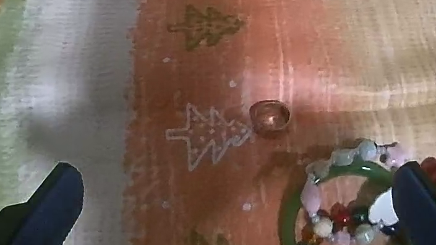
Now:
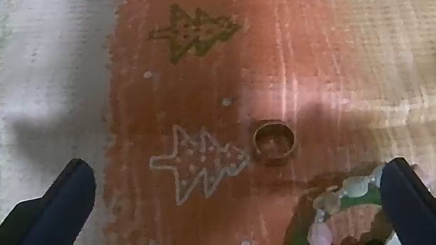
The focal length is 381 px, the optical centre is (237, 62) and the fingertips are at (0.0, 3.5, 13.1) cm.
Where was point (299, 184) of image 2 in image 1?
[294, 154]
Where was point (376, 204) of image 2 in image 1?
[362, 177]
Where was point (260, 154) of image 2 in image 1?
[260, 128]
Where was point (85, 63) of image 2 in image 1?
[110, 50]
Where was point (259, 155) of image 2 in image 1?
[260, 129]
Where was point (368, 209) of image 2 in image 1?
[354, 180]
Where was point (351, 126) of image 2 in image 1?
[339, 107]
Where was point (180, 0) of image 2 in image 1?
[194, 1]
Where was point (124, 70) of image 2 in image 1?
[145, 56]
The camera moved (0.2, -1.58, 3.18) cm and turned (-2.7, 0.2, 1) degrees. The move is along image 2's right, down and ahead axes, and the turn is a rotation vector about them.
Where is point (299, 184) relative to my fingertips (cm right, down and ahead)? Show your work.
Same point in image 1: (294, 154)
Lens distortion: small
Without the rotation = (294, 154) rotated by (2.7, -0.2, -1) degrees = (293, 134)
Parallax in y = 134 − 184 = -50 px
Pixels from centre = 134 − 62 = 72 px
Depth = (focal length × move down − pixels from centre × move ahead) / parallax = (381 × (-1.58) − 72 × 3.18) / (-50) = (-601.98 − 228.96) / (-50) = -830.94 / (-50) = 16.6 cm
Right of the camera ≈ 2.8 cm
Down from the camera ≈ 5.6 cm
From the fingertips = (right, down, depth) − fingertips = (2.8, 5.6, 16.6) − (0.0, 3.5, 13.1) = (2.8, 2.1, 3.5) cm
Would closing now pinch that exact spot? no
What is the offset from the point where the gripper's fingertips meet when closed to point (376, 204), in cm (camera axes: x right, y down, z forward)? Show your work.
Same point in image 1: (362, 177)
Lens distortion: too large to triangulate
Depth ≈ 15.7 cm
Right of the camera ≈ 6.3 cm
Down from the camera ≈ 6.5 cm
From the fingertips = (right, down, depth) − fingertips = (6.3, 6.5, 15.7) − (0.0, 3.5, 13.1) = (6.3, 3.0, 2.6) cm
Would closing now pinch that exact spot? no
